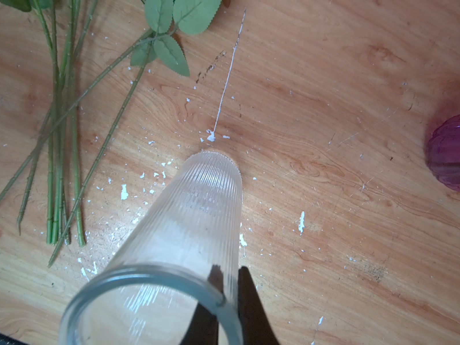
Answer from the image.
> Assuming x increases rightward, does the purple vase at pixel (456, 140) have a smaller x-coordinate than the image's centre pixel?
No.
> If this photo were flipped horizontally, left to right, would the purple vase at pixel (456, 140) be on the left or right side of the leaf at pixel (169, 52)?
Left.
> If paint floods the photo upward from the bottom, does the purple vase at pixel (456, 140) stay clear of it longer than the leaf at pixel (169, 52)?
No.
